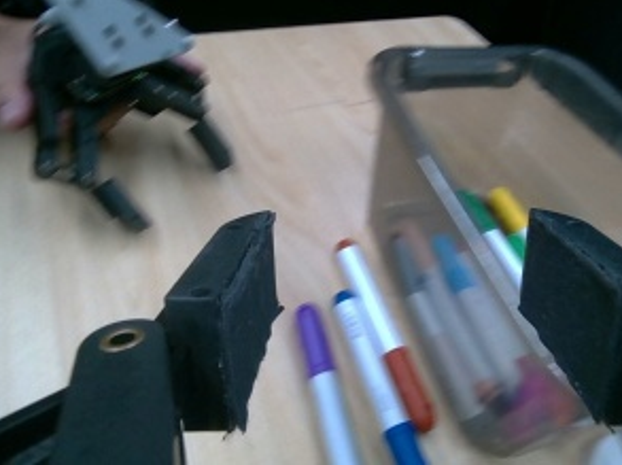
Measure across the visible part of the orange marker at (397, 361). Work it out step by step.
Real size ≈ 13.3 cm
Edges: (340, 240), (429, 429)
Size in pixels = sqrt((429 - 340)^2 + (429 - 240)^2) = 209 px
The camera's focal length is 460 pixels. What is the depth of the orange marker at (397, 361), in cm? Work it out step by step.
Distance from the camera = focal length * real size / size in pixels = 460 * 13.3 / 209 = 29.3 cm
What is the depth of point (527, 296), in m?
0.10
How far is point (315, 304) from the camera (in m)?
0.30
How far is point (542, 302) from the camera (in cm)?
9.0
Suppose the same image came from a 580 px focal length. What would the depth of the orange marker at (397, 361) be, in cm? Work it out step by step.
Distance from the camera = focal length * real size / size in pixels = 580 * 13.3 / 209 = 36.9 cm
